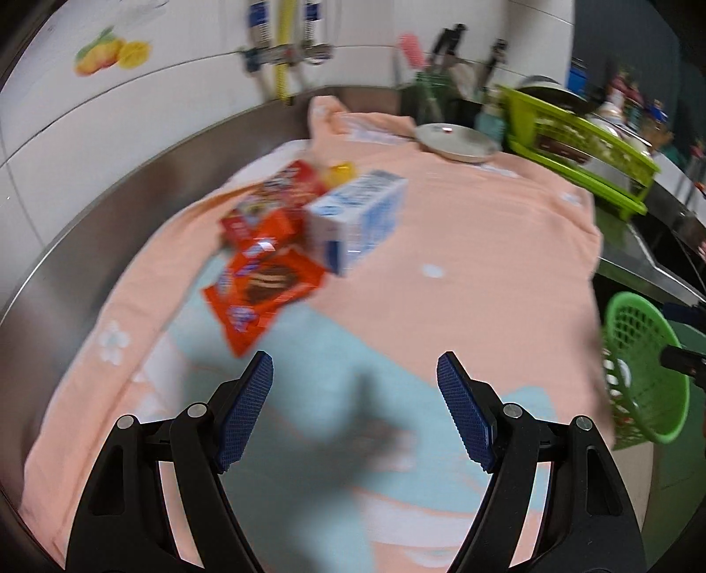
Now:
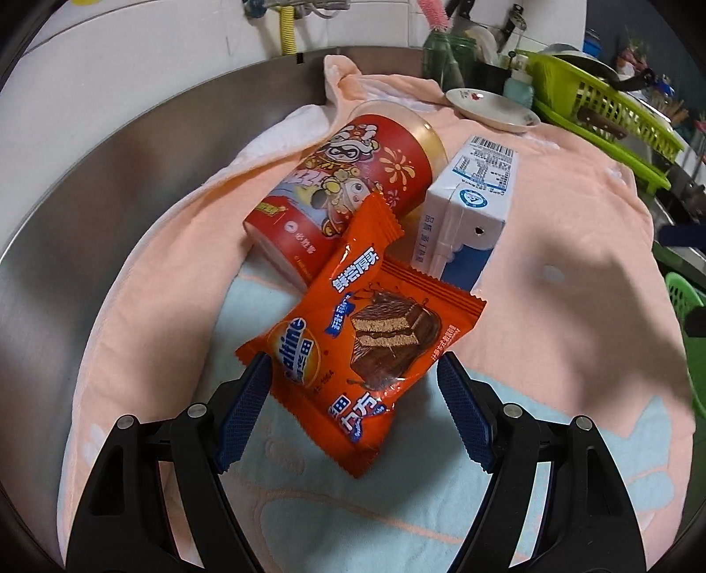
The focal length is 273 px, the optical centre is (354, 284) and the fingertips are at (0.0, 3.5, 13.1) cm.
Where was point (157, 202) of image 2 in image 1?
[174, 206]
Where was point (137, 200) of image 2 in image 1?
[162, 204]
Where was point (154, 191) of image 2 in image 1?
[173, 199]
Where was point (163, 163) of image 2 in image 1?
[180, 181]
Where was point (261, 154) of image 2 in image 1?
[244, 179]
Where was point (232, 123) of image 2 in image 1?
[229, 156]
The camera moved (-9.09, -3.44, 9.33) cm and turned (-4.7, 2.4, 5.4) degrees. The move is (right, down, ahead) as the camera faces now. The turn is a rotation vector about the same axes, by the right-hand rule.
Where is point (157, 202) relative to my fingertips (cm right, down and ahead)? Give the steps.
Match in image 1: (174, 206)
Lens distortion: too large to triangulate
Depth ≈ 15.8 cm
Right of the camera ≈ -14.8 cm
Down from the camera ≈ -6.1 cm
From the fingertips = (right, down, depth) - fingertips = (-14.8, -6.1, 15.8) - (0.0, 3.5, 13.1) = (-14.8, -9.6, 2.7) cm
Between the fingers? no
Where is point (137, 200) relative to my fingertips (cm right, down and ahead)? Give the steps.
Match in image 1: (162, 204)
Lens distortion: too large to triangulate
Depth ≈ 13.9 cm
Right of the camera ≈ -15.2 cm
Down from the camera ≈ -5.9 cm
From the fingertips = (right, down, depth) - fingertips = (-15.2, -5.9, 13.9) - (0.0, 3.5, 13.1) = (-15.2, -9.4, 0.8) cm
Between the fingers? no
